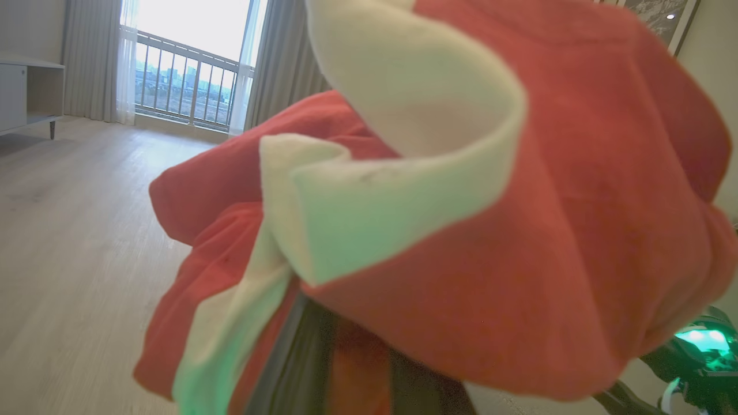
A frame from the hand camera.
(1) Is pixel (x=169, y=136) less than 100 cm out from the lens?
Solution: nope
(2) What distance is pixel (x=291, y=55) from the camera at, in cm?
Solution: 329.6
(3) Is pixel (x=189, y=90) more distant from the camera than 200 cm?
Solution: yep
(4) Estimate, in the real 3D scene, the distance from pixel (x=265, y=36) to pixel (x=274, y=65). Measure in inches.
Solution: 12.1
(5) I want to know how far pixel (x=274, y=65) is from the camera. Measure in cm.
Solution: 323.8
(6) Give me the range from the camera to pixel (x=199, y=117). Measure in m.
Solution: 3.167
